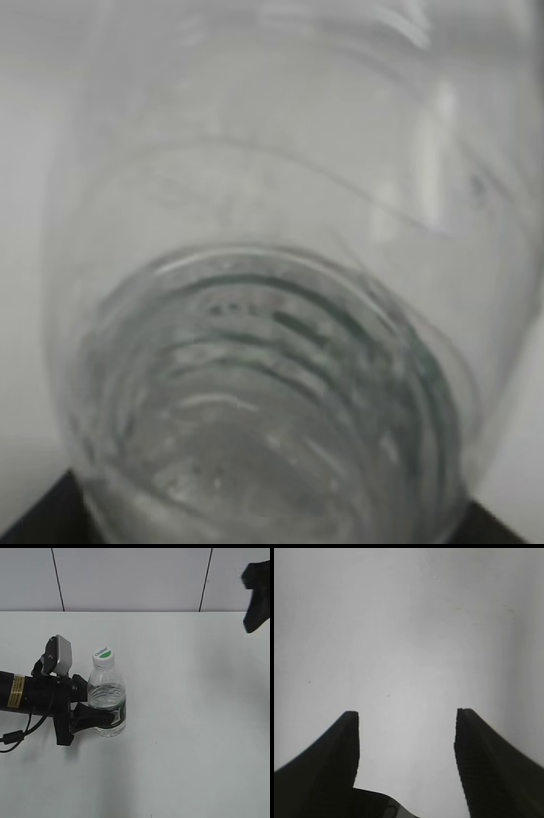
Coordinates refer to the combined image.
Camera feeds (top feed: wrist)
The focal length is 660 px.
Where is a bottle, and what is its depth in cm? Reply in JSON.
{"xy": [291, 351], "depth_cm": 19.8}
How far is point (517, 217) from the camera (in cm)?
27.1
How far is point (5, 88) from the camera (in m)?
0.294
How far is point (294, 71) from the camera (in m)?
0.348
